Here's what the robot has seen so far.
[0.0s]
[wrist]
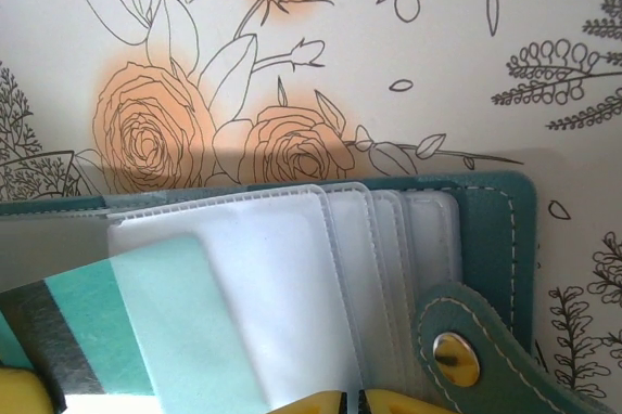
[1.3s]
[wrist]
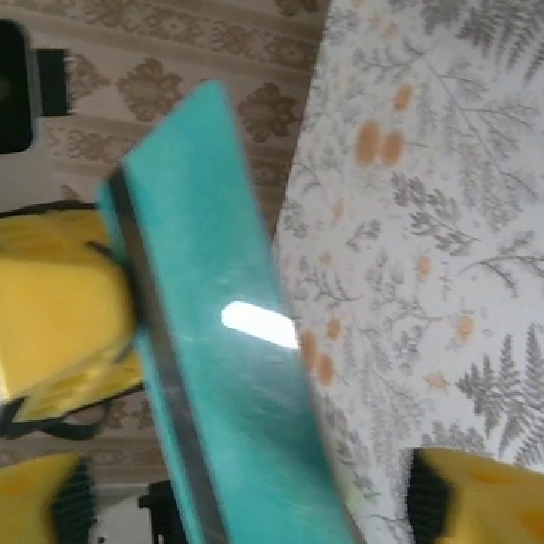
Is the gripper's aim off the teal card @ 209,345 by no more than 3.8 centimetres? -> yep
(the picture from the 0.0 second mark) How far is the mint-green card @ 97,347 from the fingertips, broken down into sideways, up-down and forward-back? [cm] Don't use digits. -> six centimetres to the left, one centimetre up and one centimetre forward
